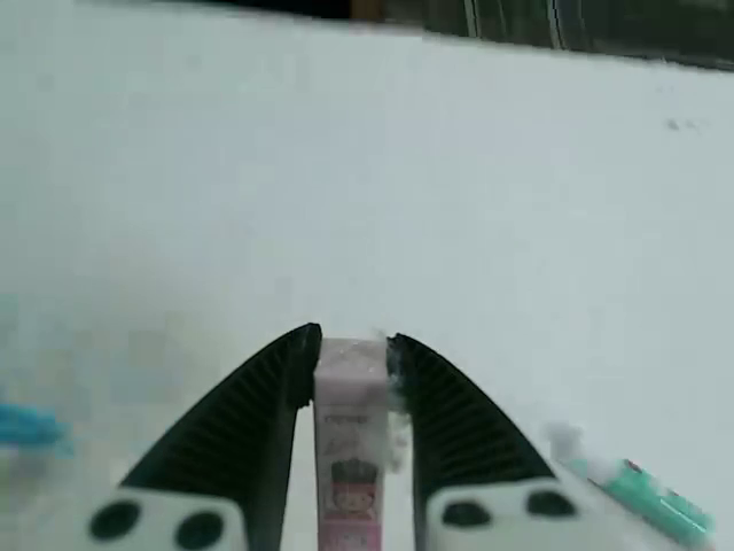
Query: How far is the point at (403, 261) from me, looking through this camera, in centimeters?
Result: 34.8 cm
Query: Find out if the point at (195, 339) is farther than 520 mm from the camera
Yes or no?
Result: no
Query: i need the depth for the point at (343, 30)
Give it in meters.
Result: 0.440 m
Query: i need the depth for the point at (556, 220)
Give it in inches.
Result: 14.8 in
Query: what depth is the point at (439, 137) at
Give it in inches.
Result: 15.6 in
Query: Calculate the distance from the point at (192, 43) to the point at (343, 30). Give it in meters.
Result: 0.124 m
